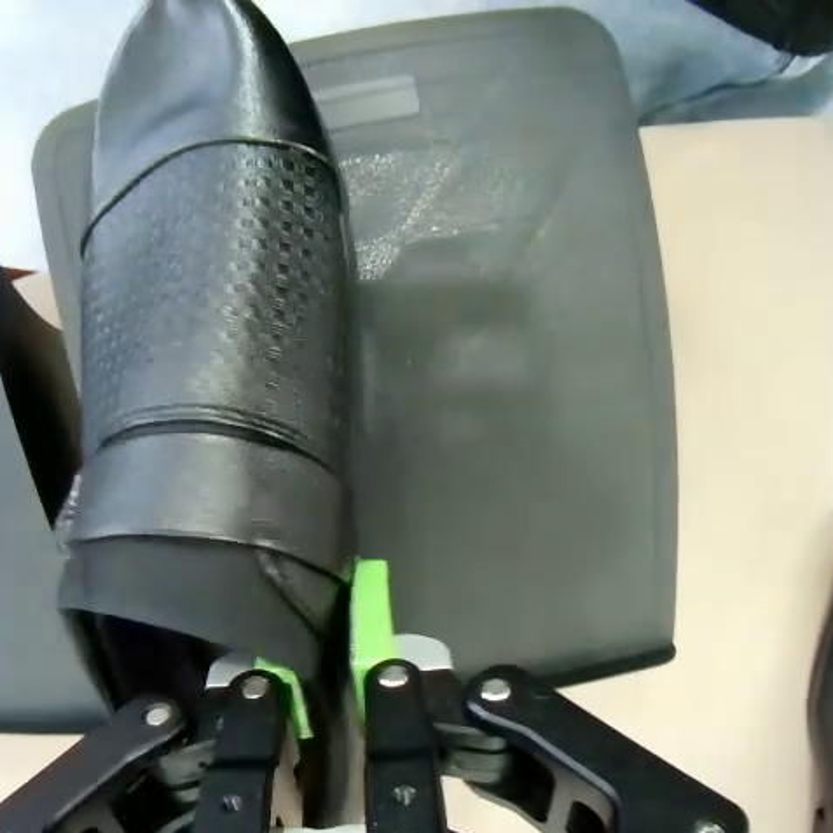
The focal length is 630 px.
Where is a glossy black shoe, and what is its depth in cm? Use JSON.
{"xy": [219, 334], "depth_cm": 12.9}
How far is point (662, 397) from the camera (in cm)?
20.2
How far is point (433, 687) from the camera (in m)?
0.105
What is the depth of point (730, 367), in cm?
27.6
